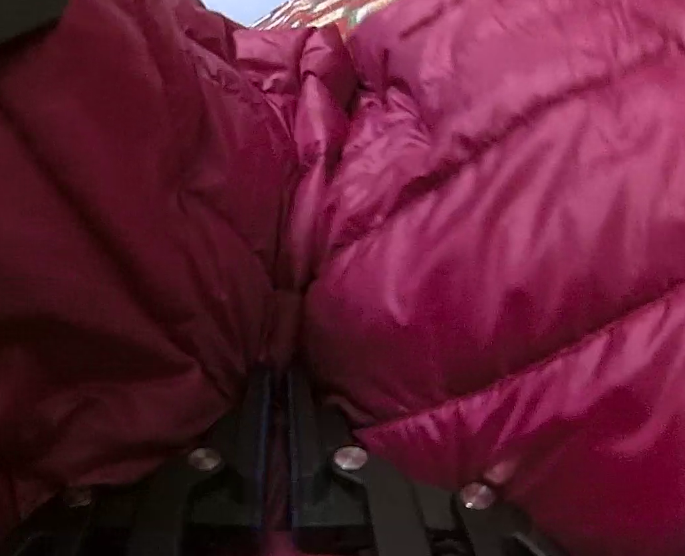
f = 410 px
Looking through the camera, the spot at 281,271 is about 0.113 m away.
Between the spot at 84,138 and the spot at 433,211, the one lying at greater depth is the spot at 433,211.
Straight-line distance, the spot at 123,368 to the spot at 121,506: 0.027 m.
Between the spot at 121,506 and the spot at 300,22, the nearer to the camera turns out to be the spot at 121,506.
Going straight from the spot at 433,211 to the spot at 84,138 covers 0.072 m.
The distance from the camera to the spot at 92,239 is 0.057 m.
